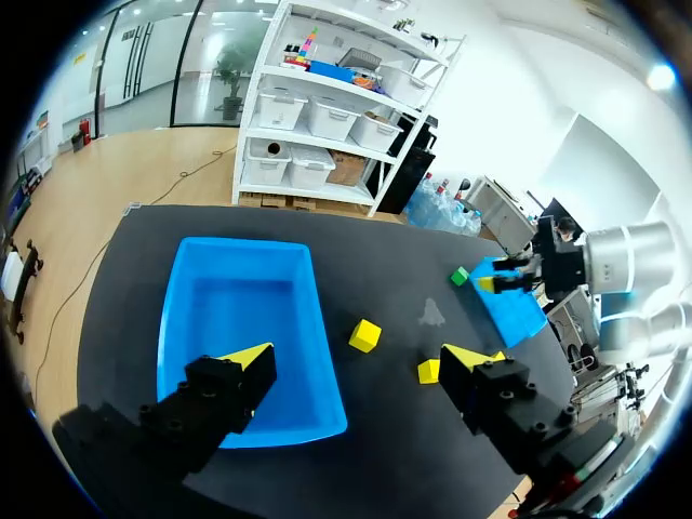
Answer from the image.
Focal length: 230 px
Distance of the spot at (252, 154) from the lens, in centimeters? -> 120.2
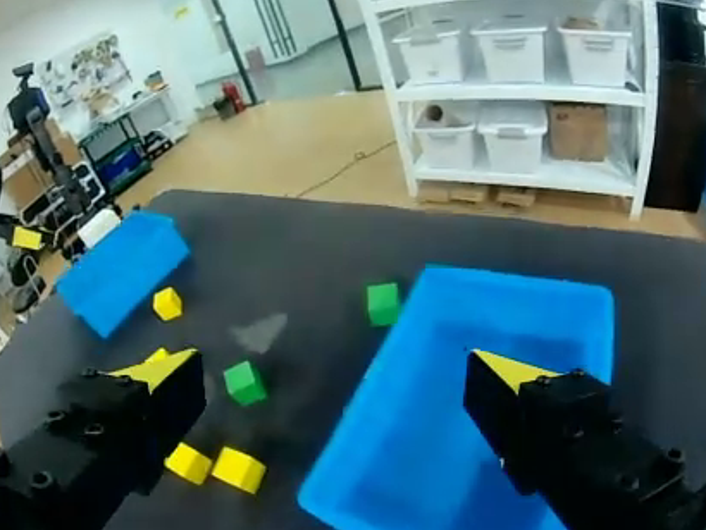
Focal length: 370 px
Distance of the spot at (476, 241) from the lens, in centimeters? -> 43.0
